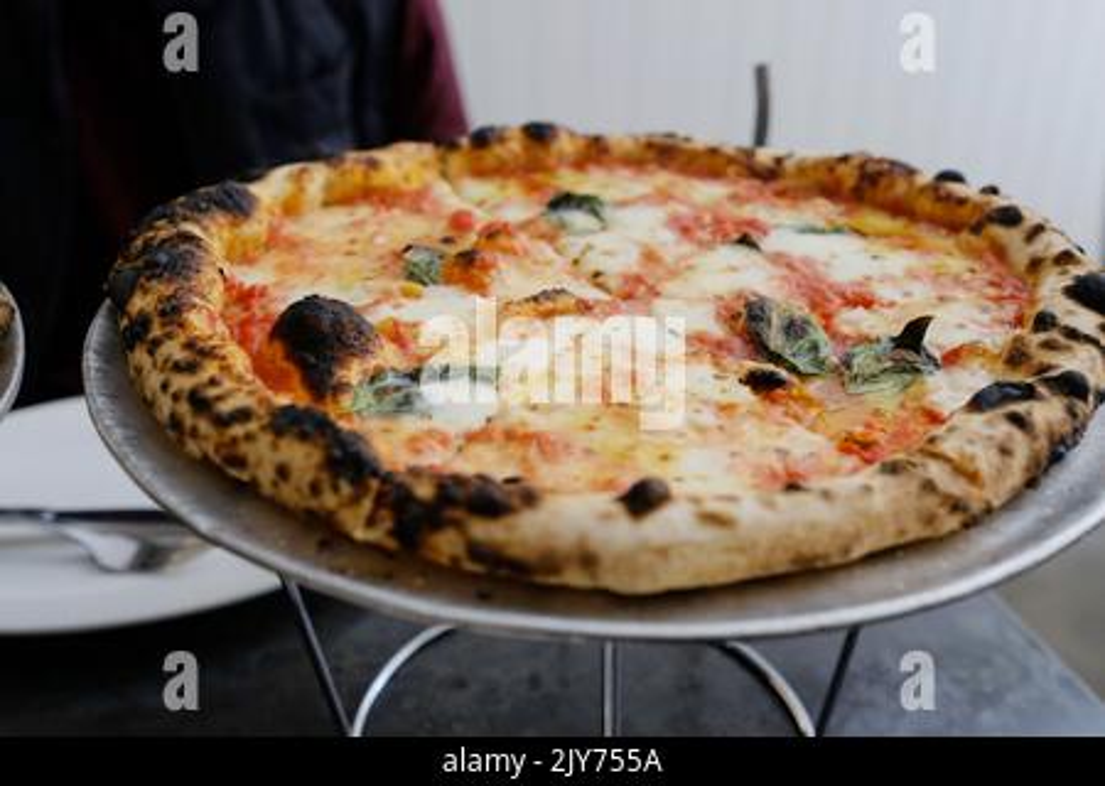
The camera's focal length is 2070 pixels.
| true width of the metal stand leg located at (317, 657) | 0.5 centimetres |
